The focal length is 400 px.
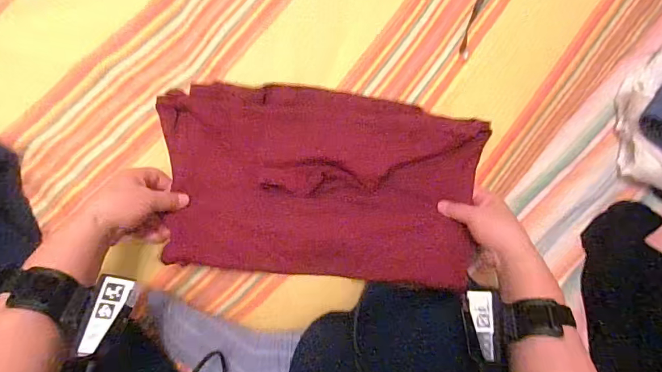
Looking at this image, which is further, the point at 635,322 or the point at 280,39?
the point at 635,322

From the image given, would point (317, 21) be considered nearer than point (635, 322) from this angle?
Yes

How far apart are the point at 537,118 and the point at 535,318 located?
0.938 ft

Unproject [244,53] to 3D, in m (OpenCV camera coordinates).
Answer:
(-0.108, -0.167, 0.498)

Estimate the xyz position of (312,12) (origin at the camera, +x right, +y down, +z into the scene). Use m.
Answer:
(-0.024, -0.222, 0.509)

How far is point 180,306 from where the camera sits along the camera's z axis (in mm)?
465

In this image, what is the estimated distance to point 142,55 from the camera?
485 mm

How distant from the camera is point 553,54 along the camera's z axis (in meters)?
0.541

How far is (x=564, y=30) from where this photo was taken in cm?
54.5

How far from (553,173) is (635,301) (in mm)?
232

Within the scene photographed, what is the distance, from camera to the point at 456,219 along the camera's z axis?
18.62 inches

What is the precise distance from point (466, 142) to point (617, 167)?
25.2cm

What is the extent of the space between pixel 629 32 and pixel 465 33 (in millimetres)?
258

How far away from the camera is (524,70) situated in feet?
1.787

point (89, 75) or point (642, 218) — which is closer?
point (89, 75)

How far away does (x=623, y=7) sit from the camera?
1.808 feet

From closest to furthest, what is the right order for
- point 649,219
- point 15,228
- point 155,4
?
point 15,228
point 155,4
point 649,219

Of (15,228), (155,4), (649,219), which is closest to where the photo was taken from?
(15,228)

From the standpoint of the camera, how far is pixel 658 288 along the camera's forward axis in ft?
1.845

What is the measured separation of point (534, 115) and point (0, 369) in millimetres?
612

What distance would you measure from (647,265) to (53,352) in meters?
0.717

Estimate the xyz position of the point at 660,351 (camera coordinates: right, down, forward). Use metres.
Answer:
(0.463, 0.233, 0.560)

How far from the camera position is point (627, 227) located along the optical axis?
58.3cm
